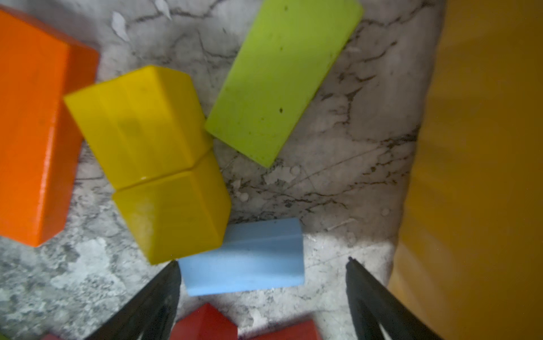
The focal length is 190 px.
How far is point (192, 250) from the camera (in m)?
0.074
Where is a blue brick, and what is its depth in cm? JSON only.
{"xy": [244, 258], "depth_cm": 9.2}
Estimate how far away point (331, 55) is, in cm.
6.8
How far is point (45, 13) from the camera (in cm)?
7.6
